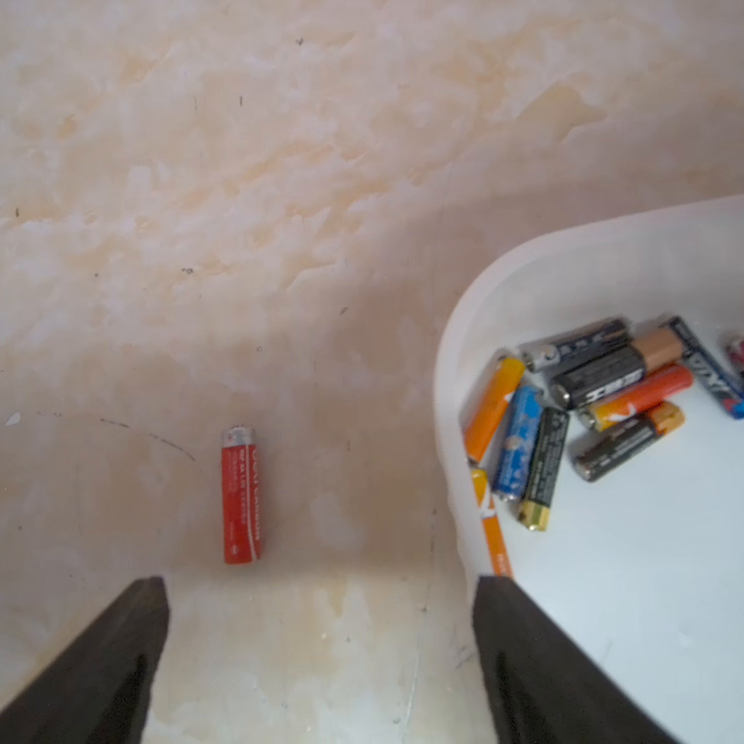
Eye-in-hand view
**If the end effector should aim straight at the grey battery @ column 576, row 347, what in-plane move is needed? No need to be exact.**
11 cm to the right, 1 cm up

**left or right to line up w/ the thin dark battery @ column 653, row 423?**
right

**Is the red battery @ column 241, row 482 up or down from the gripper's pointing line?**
down

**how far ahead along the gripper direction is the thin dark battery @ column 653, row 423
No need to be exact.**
about 7 cm

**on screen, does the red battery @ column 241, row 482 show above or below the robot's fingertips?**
above

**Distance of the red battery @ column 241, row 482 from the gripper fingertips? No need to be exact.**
about 8 cm

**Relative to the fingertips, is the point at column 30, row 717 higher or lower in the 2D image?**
lower

